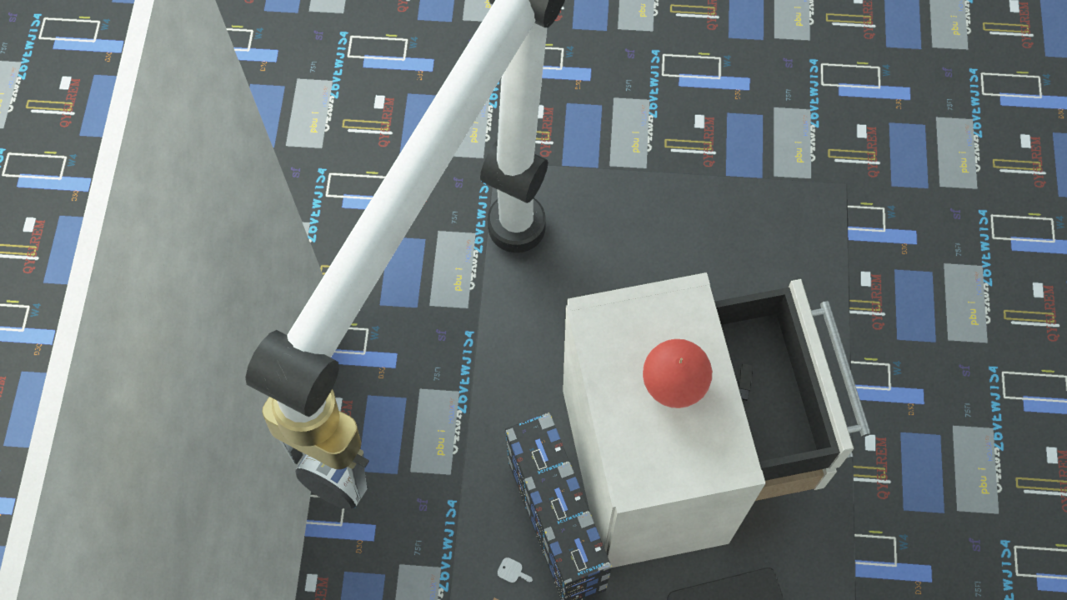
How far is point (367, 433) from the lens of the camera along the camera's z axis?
7.996 feet

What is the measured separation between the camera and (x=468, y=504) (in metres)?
1.703

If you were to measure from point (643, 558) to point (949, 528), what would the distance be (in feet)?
3.079

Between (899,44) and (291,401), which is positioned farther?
(899,44)

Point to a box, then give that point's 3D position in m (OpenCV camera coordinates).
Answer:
(557, 509), at (0.028, 0.251, 1.537)

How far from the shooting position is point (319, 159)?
2669mm

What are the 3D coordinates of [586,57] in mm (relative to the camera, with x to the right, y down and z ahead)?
(114, -522, 2761)

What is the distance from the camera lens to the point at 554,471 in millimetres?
1556

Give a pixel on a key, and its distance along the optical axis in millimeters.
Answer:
(512, 571), 1665 millimeters

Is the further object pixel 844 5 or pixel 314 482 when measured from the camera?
pixel 844 5

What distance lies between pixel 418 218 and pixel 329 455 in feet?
4.203

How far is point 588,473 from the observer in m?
1.615

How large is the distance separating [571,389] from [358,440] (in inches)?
12.96

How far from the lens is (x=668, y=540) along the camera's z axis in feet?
5.180

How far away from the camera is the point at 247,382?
127.3 cm

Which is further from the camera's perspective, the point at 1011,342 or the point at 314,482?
the point at 1011,342

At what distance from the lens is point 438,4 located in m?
2.818

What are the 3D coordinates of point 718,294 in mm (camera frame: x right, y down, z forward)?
(261, -8, 1818)

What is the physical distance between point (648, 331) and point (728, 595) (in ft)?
1.320
